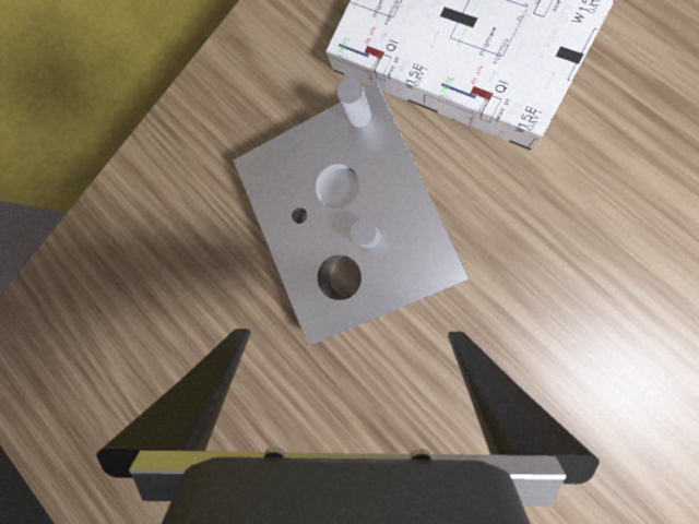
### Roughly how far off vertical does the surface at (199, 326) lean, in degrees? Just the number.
90

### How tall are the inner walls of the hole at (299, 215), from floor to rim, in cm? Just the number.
2.0

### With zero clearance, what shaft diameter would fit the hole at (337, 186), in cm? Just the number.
3.0

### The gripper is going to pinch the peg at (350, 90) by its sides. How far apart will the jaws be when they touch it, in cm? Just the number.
1.5

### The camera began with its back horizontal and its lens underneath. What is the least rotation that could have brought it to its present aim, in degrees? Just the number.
12

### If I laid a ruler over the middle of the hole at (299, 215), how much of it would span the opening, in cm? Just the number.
1.1

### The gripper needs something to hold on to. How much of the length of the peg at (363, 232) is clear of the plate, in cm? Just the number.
2.3

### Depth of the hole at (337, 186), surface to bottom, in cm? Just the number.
1.0

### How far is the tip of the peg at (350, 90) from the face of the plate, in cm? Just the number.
3.3

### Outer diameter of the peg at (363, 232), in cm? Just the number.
1.5

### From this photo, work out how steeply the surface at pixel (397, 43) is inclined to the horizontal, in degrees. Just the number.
0

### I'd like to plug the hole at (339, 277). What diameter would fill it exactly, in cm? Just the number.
3.0

